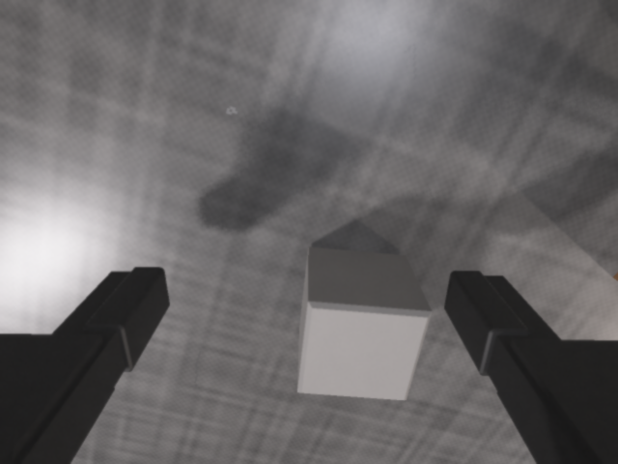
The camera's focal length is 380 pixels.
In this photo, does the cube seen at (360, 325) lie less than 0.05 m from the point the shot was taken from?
No
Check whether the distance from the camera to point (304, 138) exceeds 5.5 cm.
Yes
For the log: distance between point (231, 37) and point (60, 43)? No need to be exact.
5 cm
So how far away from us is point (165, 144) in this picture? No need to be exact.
12 cm
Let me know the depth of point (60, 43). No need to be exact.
10 cm
